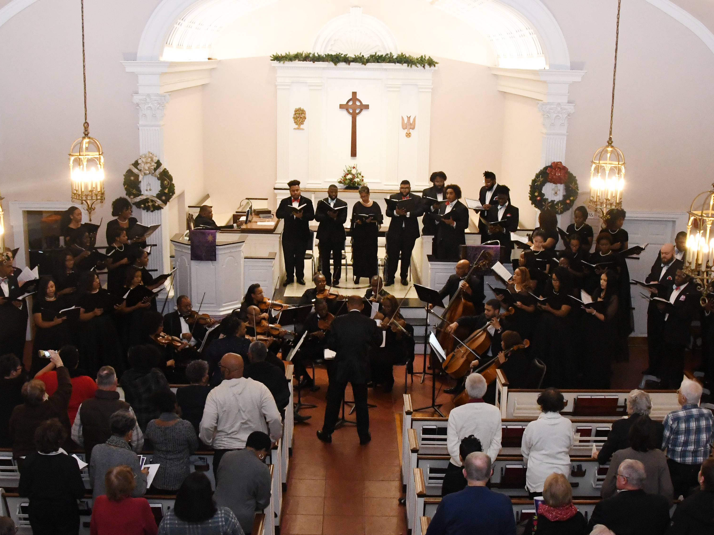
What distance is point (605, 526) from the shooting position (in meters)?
5.88

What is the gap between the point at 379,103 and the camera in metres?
19.7

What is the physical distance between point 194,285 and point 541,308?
5.80m

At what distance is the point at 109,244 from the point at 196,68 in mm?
5261

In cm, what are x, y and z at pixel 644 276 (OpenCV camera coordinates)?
(528, 16, 1589)

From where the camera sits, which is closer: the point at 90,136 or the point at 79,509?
the point at 79,509

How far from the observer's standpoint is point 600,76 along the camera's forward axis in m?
15.0

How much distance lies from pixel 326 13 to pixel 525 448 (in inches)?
553

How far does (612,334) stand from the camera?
41.0 ft

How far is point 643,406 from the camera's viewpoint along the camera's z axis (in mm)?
7665

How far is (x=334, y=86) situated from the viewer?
64.3ft

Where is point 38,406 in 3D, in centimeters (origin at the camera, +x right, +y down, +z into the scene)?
(-278, 122, 771)

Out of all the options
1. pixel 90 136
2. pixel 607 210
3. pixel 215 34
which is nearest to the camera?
pixel 607 210

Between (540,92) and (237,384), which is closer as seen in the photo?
(237,384)

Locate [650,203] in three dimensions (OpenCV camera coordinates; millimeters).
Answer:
(5237, -1134, 15411)

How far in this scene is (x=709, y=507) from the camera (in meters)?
6.29

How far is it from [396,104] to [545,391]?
12.7 m

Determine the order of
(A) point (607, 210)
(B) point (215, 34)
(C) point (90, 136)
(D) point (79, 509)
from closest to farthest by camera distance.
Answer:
(D) point (79, 509) → (A) point (607, 210) → (C) point (90, 136) → (B) point (215, 34)

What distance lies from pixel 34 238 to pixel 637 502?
1233 centimetres

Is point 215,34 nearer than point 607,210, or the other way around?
point 607,210

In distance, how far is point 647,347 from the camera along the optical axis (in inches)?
578

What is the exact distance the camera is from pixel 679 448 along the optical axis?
7.83m

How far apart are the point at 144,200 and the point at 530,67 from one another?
7695 millimetres
